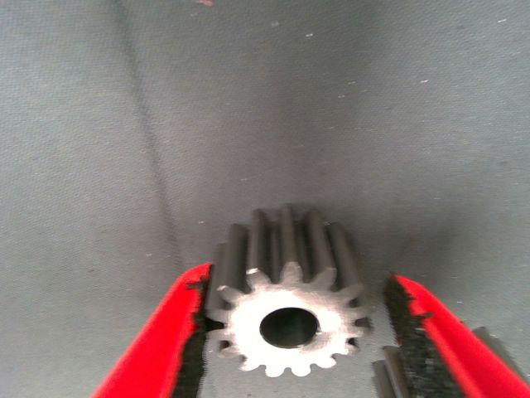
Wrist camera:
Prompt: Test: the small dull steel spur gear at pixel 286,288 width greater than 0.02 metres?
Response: yes

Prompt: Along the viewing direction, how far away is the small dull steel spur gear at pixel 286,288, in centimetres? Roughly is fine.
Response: about 7 centimetres

